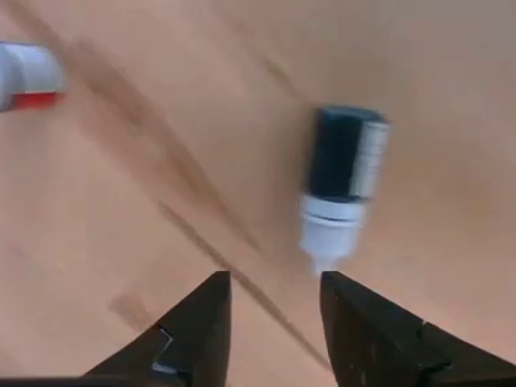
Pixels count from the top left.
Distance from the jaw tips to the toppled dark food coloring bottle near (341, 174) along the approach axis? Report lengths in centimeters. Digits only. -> 1.7
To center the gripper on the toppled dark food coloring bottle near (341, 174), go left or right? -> right
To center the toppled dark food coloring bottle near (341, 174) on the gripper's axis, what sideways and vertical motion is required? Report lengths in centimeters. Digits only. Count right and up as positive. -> (1.7, 2.8)
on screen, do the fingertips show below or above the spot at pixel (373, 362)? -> above
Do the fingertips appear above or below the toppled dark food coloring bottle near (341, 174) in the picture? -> below
